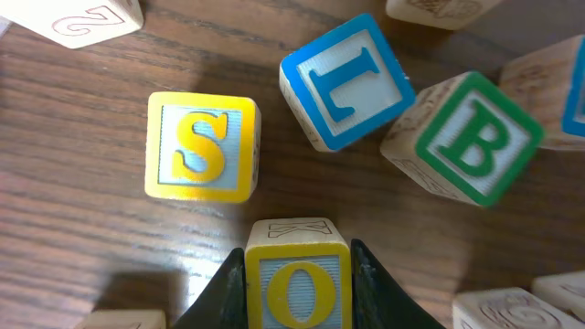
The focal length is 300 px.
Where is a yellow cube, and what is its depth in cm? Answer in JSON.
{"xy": [297, 249], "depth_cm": 8.1}
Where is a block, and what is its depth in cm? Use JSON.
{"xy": [345, 88], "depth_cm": 8.4}
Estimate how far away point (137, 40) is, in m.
0.110
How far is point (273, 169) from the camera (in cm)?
11.4
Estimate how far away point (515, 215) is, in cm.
11.9
